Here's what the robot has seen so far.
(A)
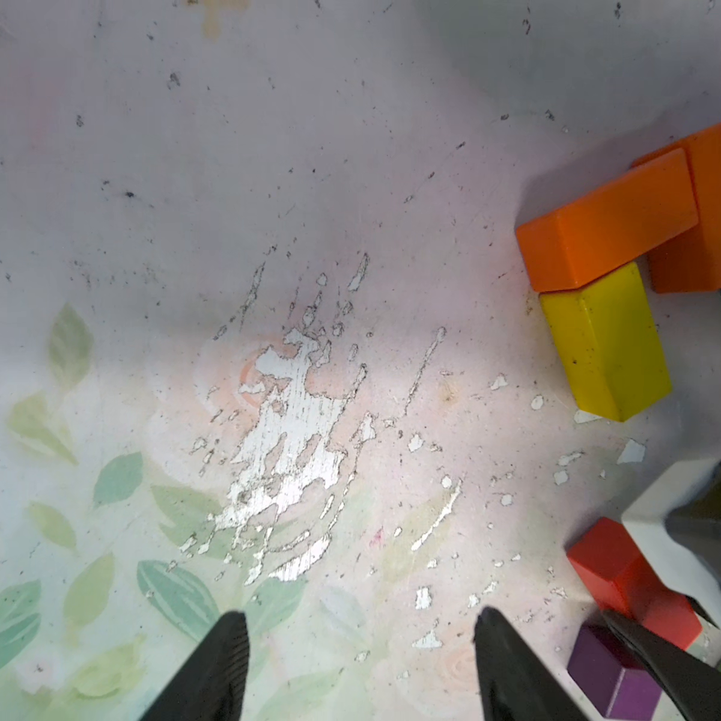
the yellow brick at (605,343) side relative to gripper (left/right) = Right.
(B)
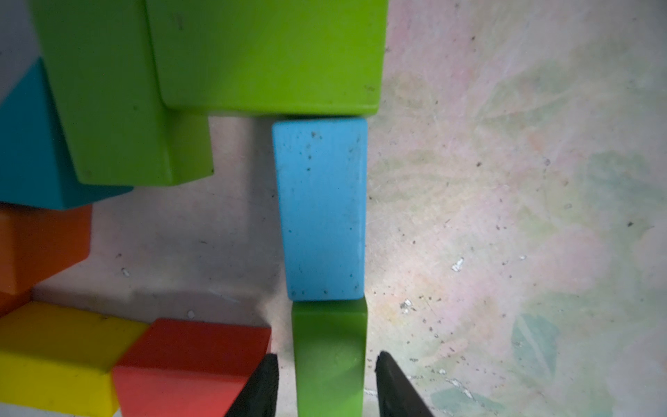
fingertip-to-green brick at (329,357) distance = 0.5 cm.
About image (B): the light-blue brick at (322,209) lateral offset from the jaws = Left by 0.2 cm.
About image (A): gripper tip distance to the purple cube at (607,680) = 18.9 cm.
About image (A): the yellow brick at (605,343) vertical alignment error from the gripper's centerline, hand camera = Up by 2.5 cm.
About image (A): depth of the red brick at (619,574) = 18.9 cm.
